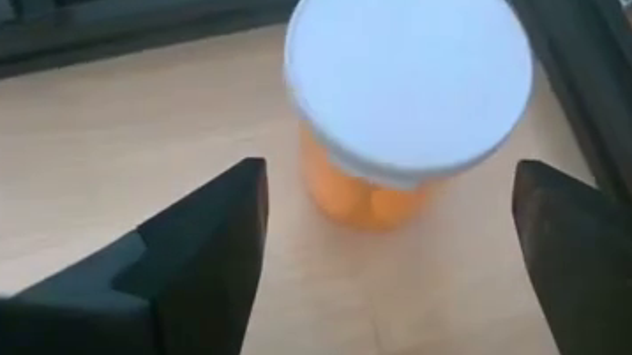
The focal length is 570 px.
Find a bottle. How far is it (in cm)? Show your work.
Pixel: (408, 62)
Edge pixels: (298, 108), (531, 60)
Size in the image = √((531 - 298)² + (108 - 60)²) = 238 px
Actual size ≈ 4.4 cm
Distance from the camera = focal length · actual size / size in the image = 570 · 4.4 / 238 = 10.5 cm
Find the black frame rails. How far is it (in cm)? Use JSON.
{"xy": [624, 117], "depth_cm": 15.4}
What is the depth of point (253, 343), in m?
0.143
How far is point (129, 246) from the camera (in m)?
0.071
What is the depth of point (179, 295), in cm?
6.4
